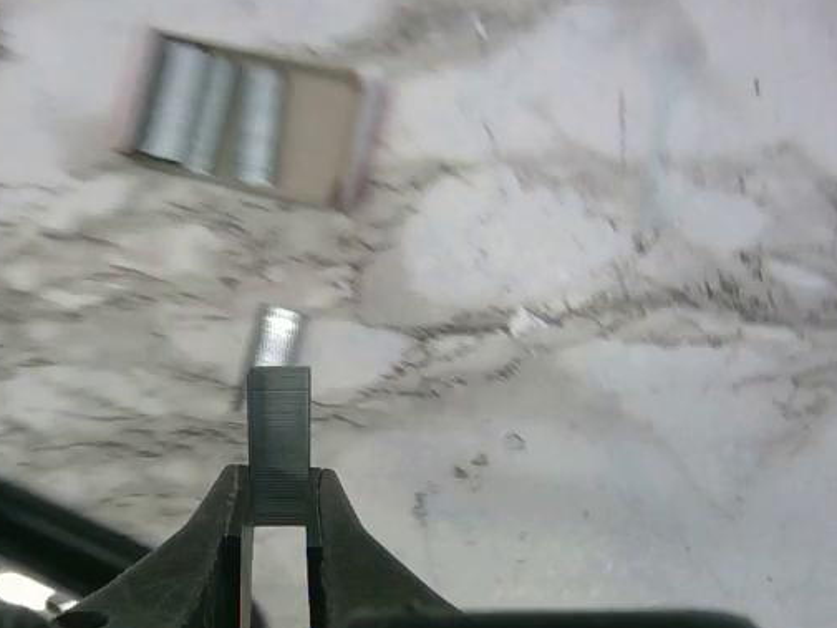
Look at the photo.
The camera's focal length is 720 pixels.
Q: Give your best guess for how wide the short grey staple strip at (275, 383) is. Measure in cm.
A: 1.2 centimetres
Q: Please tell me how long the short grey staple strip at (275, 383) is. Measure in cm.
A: 3.1 centimetres
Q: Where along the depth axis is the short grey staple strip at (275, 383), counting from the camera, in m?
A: 0.144 metres
